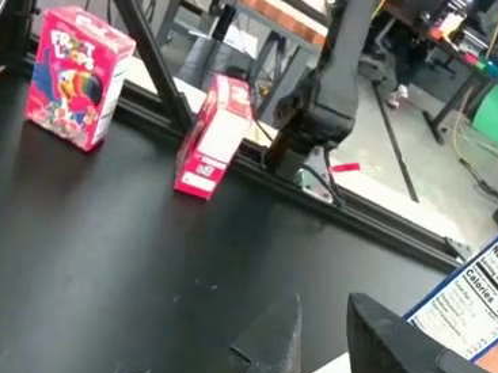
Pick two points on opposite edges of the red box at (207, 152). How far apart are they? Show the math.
Physical span ~ 14.0 cm
Edge pixels: (188, 193), (241, 82)
Apparent span = sqrt((241 - 188)**2 + (193 - 82)**2) = 123 px
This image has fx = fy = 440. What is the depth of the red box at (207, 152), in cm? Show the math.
Depth = focal length * physical span / apparent span = 440 * 14.0 / 123 = 50.1 cm
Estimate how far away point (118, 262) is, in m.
0.401
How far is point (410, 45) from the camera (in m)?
4.106
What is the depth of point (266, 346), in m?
0.075
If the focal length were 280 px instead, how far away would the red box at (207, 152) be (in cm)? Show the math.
Depth = focal length * physical span / apparent span = 280 * 14.0 / 123 = 31.9 cm
